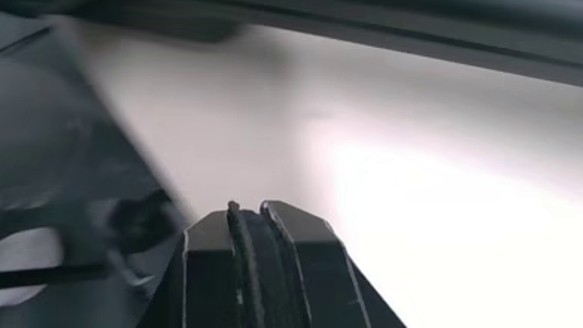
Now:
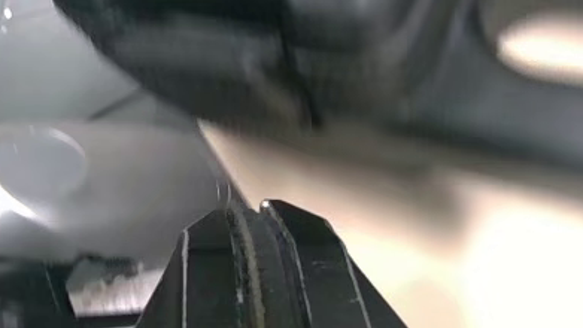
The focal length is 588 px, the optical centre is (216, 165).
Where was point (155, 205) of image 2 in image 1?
[8, 132]
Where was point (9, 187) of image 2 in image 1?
out of view
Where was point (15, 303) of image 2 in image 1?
out of view
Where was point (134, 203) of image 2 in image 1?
out of view
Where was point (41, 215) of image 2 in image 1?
out of view
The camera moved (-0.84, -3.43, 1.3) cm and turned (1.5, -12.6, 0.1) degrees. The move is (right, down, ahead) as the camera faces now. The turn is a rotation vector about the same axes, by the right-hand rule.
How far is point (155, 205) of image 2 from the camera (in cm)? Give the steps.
Same point in image 1: (8, 132)
Lens distortion: small
Without the rotation = (8, 132) rotated by (-1.5, 12.6, -0.1) degrees = (145, 149)
Parallax in y = 149 - 205 = -56 px
Pixels from centre = 149 - 165 = -16 px
Depth = (focal length × move down - pixels from centre × move ahead) / parallax = (588 × (-3.43) - (-16) × 1.3) / (-56) = (-2016.84 - (-20.8)) / (-56) = -1996.04 / (-56) = 35.6 cm
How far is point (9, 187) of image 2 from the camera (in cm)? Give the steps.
Same point in image 1: out of view, so can't triangulate
Depth ≈ 32.1 cm
